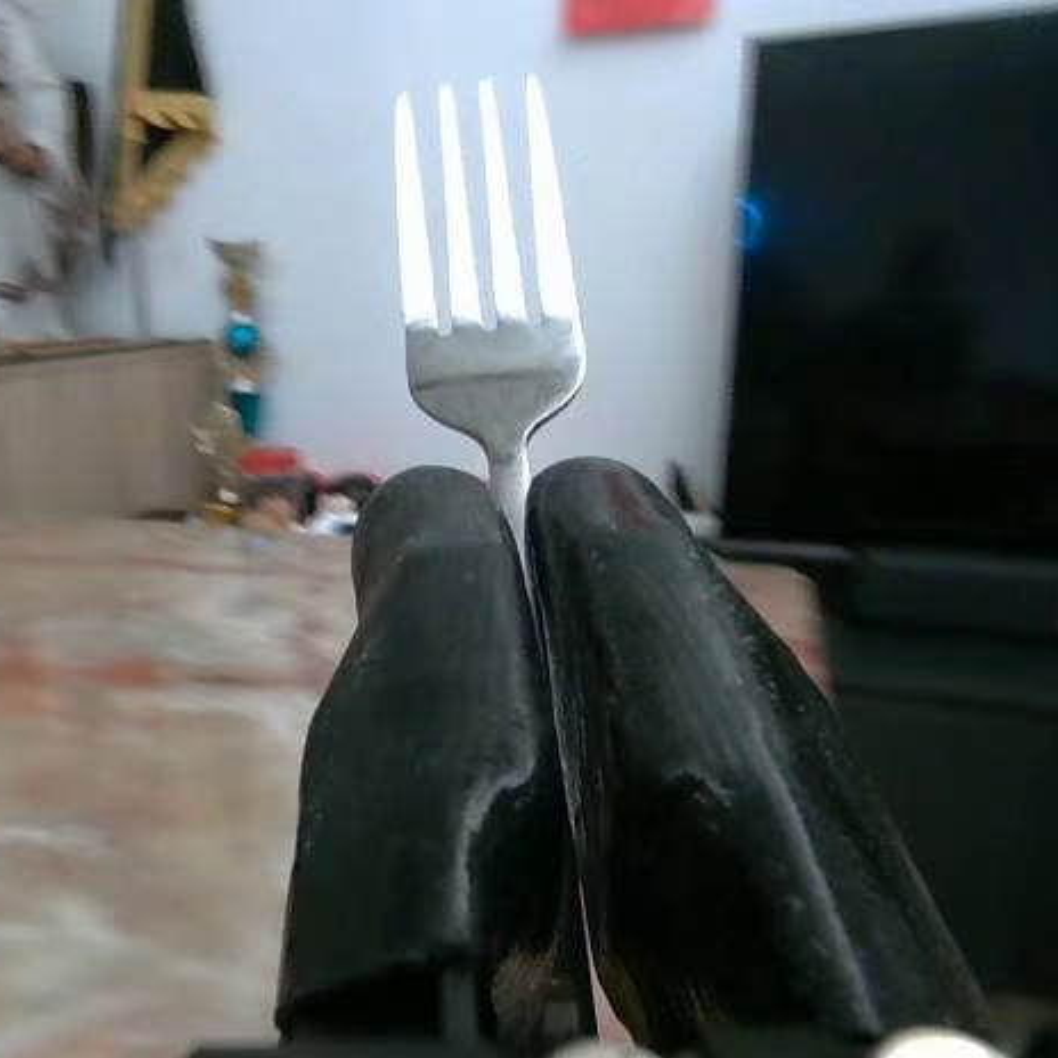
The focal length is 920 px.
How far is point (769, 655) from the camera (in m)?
0.067
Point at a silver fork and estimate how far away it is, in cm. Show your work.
Pixel: (493, 377)
Opposite edges: (407, 325), (578, 308)
Apparent span = √((578 - 407)² + (325 - 308)²) = 172 px
Physical span ≈ 2.2 cm
Depth = focal length × physical span / apparent span = 920 × 2.2 / 172 = 11.8 cm
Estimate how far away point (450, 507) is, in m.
0.085
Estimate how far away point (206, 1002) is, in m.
0.311
